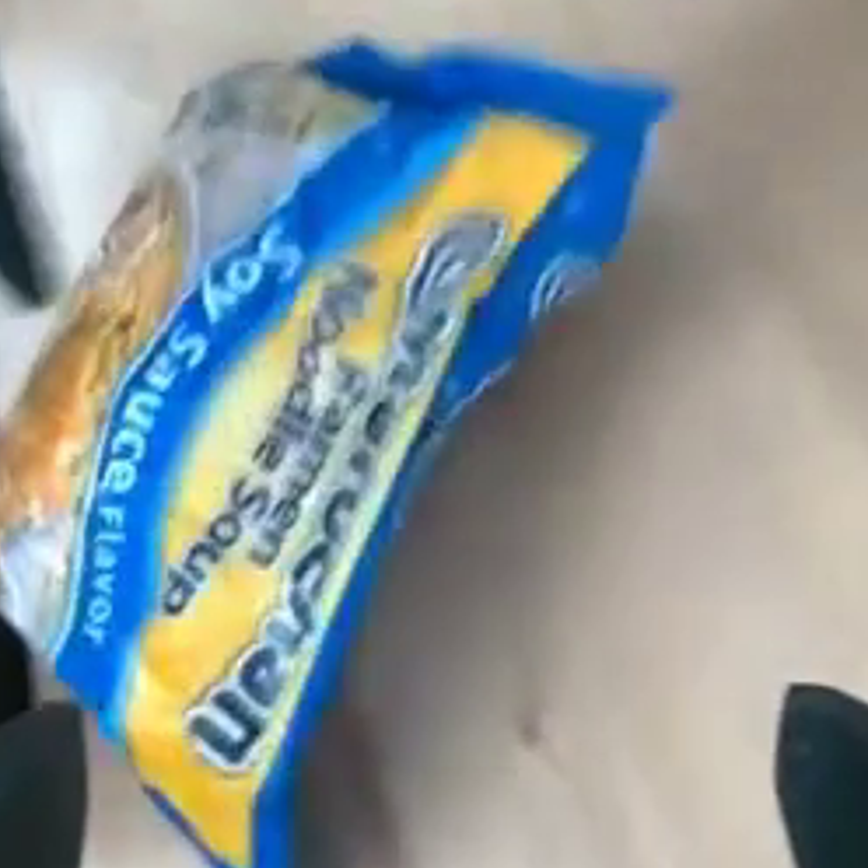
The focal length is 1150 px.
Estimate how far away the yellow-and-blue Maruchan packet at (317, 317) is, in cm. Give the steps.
Real size ~ 11.9 cm
Endpoints: (110, 738), (447, 53)
Size in the image = sqrt((447 - 110)**2 + (738 - 53)**2) = 763 px
Distance from the camera = focal length * real size / size in the image = 1150 * 11.9 / 763 = 17.9 cm
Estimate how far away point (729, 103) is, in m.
0.177
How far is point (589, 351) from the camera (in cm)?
18.3
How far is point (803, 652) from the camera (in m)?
0.145
